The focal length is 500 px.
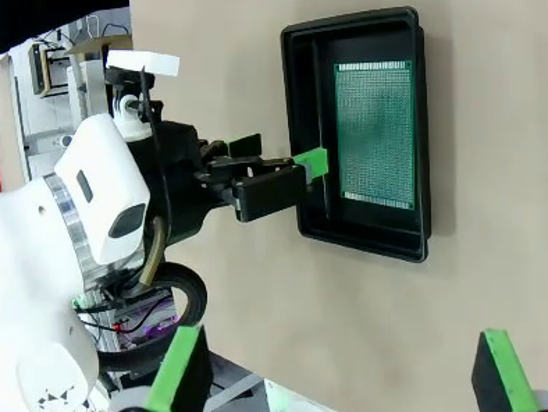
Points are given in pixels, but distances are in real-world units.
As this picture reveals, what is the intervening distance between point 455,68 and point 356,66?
3.60 inches

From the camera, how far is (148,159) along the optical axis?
1.063ft

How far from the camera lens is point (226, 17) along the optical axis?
51.1 centimetres

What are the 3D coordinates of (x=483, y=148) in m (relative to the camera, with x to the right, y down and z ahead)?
(0.150, -0.042, 0.332)

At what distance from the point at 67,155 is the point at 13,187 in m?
1.44

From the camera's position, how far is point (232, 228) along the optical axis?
1.940 feet

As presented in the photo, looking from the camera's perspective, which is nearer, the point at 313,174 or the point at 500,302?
the point at 500,302

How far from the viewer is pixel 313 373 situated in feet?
1.79

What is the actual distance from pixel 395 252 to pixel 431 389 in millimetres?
147

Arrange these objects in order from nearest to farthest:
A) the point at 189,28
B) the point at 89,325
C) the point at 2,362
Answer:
the point at 2,362
the point at 189,28
the point at 89,325

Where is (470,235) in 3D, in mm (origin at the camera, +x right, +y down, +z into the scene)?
(149, 23, 356)

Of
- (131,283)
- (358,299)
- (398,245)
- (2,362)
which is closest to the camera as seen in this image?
(2,362)

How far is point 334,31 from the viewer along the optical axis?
0.38 meters

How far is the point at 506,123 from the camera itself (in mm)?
313

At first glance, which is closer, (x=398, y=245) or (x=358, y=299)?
(x=398, y=245)

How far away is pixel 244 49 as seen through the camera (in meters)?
0.50

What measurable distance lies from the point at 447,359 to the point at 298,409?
0.45 meters

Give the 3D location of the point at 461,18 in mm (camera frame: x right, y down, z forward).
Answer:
(131, -135, 319)

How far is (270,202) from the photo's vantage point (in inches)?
14.08

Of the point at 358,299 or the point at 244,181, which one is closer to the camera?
the point at 244,181

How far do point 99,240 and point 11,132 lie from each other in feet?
4.42

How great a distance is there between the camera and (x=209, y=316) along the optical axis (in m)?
0.69

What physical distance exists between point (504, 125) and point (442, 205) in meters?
0.08
